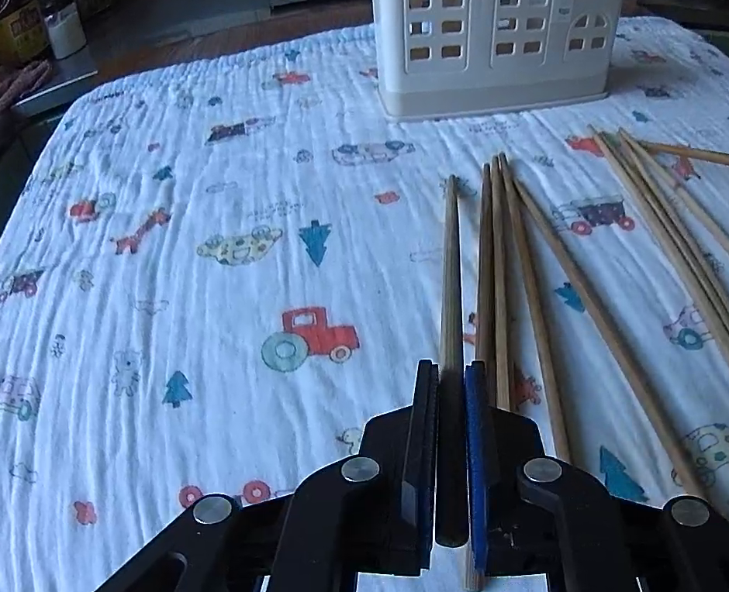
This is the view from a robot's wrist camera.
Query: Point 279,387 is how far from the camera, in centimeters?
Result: ~21.2 centimeters.
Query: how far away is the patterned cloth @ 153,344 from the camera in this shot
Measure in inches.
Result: ~9.2 inches.
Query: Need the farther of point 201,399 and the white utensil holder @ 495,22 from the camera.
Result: The white utensil holder @ 495,22.
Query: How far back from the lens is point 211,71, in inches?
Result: ~17.5 inches.
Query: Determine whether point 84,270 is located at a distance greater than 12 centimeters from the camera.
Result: Yep.
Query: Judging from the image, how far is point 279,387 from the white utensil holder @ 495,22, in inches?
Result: ~10.6 inches.
